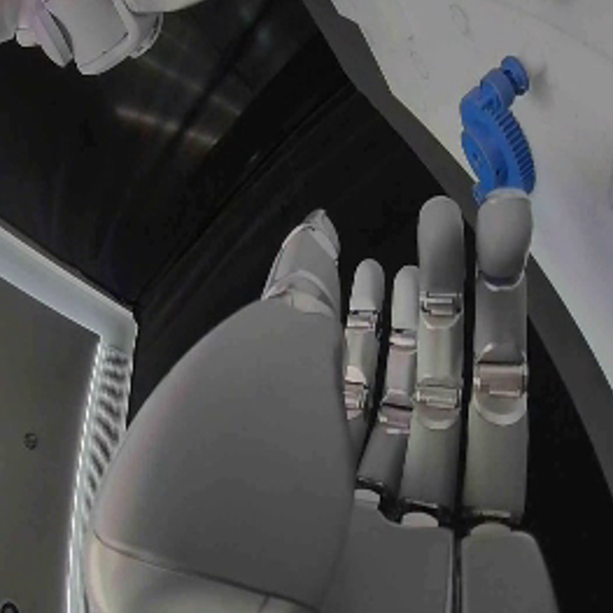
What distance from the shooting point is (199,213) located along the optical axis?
1376mm

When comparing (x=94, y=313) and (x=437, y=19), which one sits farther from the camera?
(x=94, y=313)

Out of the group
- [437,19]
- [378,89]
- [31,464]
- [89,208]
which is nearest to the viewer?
[437,19]

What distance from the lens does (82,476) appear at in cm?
105.1

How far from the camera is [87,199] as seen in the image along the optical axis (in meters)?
1.133

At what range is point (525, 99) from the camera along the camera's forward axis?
11.7cm

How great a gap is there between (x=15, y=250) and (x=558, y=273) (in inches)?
65.22

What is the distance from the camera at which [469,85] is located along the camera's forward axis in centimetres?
16.3

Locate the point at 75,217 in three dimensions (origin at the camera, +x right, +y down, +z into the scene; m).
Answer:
(-1.024, -0.327, 1.156)

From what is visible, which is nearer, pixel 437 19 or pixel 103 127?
pixel 437 19

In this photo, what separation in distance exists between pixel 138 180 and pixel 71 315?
0.583 meters

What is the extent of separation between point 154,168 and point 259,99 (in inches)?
19.36

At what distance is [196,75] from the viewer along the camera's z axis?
1020 mm

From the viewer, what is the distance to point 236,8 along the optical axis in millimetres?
905

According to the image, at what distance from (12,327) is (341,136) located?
143.2cm

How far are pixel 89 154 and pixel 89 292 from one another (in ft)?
1.729

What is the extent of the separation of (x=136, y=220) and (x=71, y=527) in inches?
45.09

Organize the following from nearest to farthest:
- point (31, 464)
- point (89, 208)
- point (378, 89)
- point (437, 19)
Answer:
point (437, 19) < point (378, 89) < point (31, 464) < point (89, 208)

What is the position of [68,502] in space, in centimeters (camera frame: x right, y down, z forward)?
(-100.4, 67.1, 100.0)

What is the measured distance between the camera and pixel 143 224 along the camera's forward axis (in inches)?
51.74

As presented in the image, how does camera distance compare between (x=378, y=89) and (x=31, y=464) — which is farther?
(x=31, y=464)

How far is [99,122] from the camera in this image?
97.4 cm

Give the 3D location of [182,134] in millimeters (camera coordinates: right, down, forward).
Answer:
(-488, -561, 1136)
